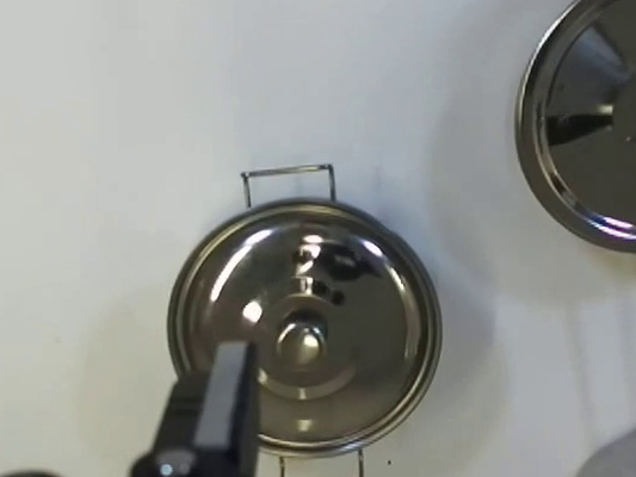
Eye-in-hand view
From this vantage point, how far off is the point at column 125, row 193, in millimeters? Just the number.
345
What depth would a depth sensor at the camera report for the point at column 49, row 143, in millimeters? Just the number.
343
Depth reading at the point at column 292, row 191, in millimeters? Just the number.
339
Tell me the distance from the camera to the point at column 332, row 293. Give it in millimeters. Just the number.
305
